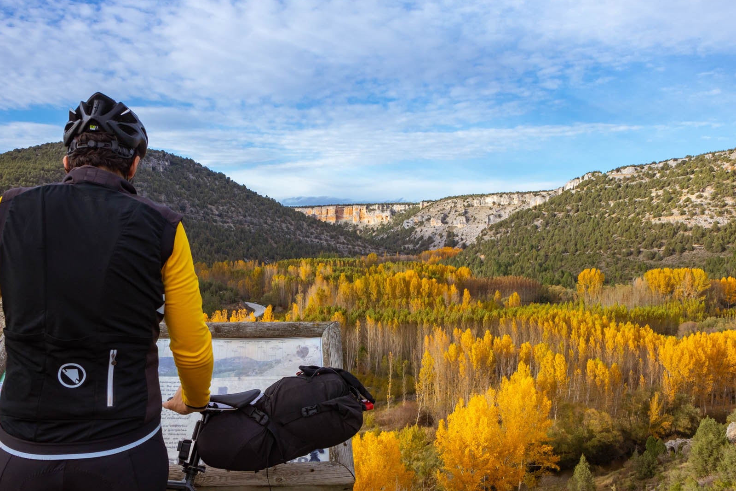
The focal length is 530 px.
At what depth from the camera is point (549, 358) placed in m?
45.8

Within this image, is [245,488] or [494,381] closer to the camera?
[245,488]

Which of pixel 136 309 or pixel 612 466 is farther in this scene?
pixel 612 466

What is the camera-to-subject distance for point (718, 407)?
4698 centimetres

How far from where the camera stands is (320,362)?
14.4ft

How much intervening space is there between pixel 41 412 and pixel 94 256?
62cm

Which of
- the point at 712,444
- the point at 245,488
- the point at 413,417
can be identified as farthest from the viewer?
the point at 413,417

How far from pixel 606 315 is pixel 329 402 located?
7062 centimetres

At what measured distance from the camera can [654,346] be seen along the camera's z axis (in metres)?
49.6

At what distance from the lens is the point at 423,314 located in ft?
205

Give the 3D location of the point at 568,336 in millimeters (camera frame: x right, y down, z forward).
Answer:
(21322, 9703, 57088)

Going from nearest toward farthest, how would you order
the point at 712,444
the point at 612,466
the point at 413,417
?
the point at 712,444 → the point at 612,466 → the point at 413,417

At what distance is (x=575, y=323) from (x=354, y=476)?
2304 inches

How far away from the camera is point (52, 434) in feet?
6.55

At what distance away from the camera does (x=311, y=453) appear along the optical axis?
3737mm

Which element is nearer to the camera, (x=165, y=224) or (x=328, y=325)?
(x=165, y=224)

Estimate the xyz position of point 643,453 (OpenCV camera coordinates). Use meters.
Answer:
(19.61, 14.82, 38.31)

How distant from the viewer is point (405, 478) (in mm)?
28421

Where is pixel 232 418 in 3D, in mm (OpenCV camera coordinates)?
(-726, 925, 2837)

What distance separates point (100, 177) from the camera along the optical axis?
2104 mm

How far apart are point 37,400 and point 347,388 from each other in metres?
1.57

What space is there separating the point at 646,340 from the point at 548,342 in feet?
28.4

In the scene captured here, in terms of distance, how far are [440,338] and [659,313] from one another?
3778 cm
